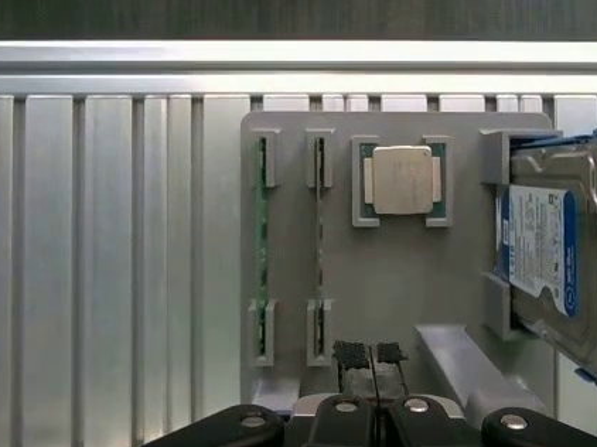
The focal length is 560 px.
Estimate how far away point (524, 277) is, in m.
0.316
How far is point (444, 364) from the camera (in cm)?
30.3
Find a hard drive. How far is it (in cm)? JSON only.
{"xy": [579, 259], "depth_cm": 25.0}
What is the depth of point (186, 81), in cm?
37.6
